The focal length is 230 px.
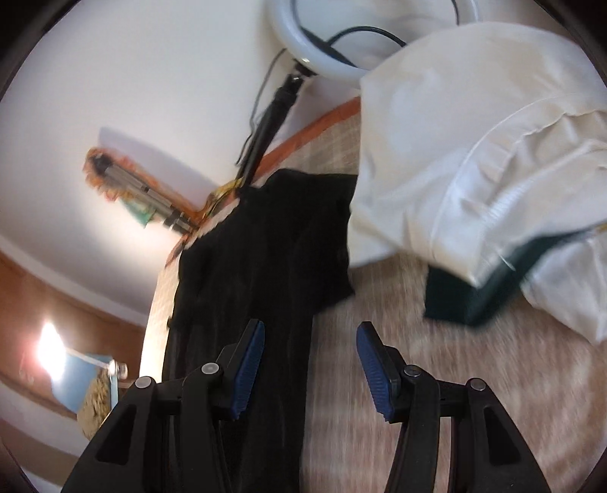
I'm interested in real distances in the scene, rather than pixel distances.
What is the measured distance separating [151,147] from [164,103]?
0.348 ft

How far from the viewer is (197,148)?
1.279 feet

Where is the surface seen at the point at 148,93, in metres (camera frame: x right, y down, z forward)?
(-0.285, -0.291, 0.265)

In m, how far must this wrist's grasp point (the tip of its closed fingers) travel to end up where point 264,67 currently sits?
0.358

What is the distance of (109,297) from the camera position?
3.843ft

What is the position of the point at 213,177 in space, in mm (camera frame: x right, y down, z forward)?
(-198, -164, 441)

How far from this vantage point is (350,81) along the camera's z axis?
216 mm

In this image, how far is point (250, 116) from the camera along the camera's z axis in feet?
1.097

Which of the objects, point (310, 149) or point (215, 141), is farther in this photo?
point (215, 141)

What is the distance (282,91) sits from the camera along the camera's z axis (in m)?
0.262

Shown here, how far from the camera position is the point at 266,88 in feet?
0.961

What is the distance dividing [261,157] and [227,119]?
10.8cm

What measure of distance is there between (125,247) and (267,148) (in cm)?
73.2

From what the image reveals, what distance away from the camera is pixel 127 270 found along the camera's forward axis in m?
0.831

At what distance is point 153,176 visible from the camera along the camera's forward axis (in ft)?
1.363

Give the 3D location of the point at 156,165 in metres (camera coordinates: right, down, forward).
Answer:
(-0.326, -0.195, 0.398)

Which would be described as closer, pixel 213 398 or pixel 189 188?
pixel 213 398

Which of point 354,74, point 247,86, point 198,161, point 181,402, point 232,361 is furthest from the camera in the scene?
point 198,161

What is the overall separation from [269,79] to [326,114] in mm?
108

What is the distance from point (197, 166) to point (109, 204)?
39.6cm

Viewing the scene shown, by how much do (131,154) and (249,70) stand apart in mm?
308

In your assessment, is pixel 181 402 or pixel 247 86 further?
pixel 247 86

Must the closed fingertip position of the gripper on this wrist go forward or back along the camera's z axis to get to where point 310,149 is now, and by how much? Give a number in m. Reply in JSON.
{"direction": "forward", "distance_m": 0.142}

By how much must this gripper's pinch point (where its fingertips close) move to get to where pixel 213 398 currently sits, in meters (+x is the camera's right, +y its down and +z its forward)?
(-0.032, 0.011, -0.067)

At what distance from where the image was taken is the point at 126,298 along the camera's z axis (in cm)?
111.5

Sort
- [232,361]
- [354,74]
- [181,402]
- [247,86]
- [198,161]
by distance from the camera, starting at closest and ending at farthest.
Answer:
1. [181,402]
2. [232,361]
3. [354,74]
4. [247,86]
5. [198,161]

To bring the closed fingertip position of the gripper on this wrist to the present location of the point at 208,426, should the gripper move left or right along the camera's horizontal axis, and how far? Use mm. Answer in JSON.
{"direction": "left", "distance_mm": 29}
